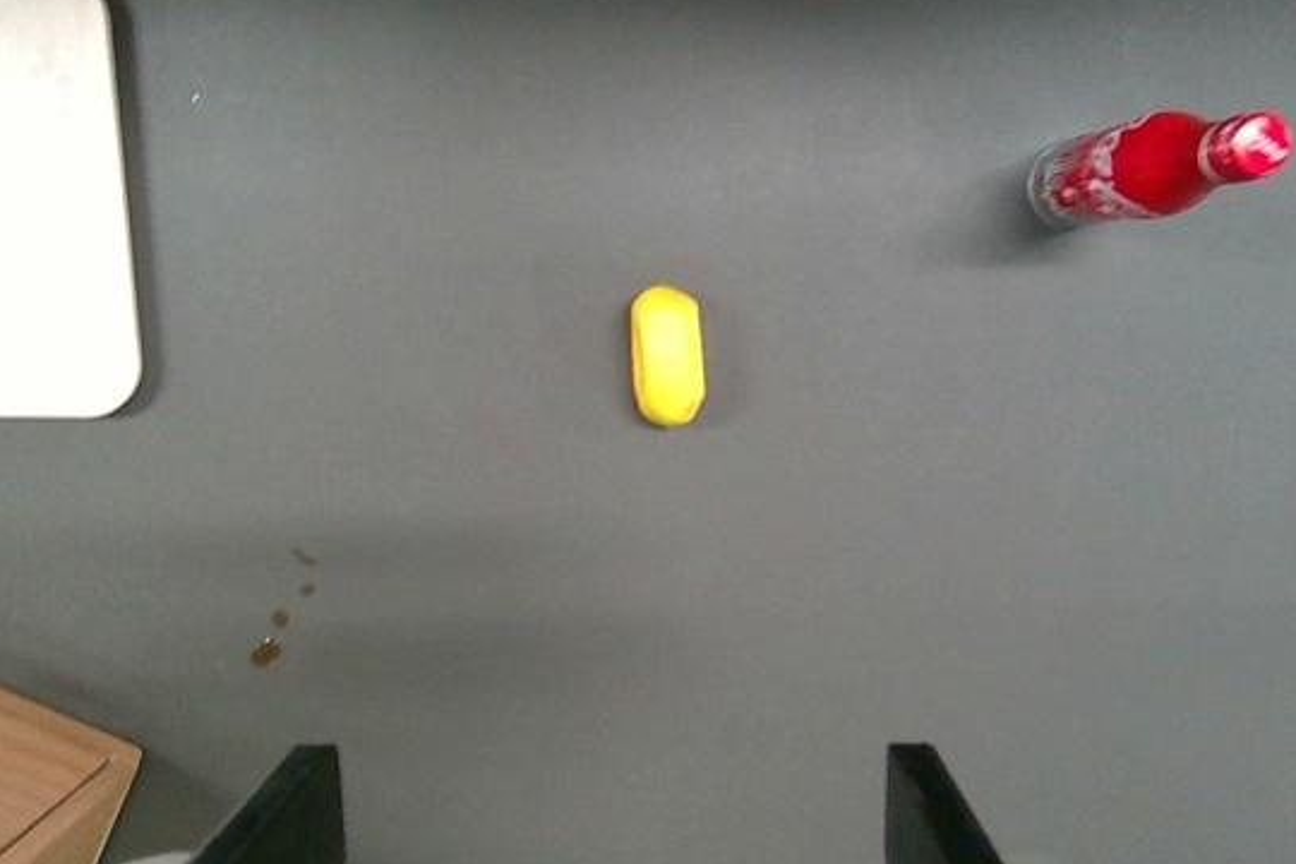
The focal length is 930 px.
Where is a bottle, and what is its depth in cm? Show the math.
Location: (1143, 169)
Edges: (1144, 116), (1174, 212)
Size in the image = sqrt((1174 - 1144)^2 + (212 - 116)^2) = 101 px
Real size: about 5.0 cm
Depth = focal length * real size / size in the image = 930 * 5.0 / 101 = 46.0 cm
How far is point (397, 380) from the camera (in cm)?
57.3
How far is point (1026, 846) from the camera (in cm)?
64.0
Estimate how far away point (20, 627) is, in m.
0.599
